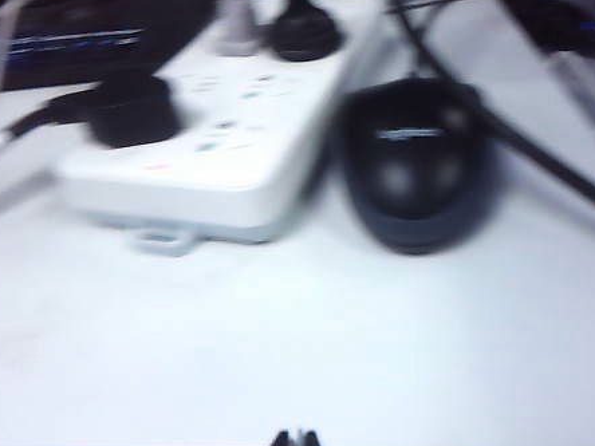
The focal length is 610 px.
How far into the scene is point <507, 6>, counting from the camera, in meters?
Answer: The camera is 0.416 m from point <507, 6>.
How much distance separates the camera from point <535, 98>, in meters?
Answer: Roughly 0.283 m.
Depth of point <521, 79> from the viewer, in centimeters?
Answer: 30.0 cm from the camera.
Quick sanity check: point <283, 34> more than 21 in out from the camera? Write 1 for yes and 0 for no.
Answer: 0
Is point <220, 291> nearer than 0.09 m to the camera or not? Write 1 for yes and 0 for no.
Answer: 0
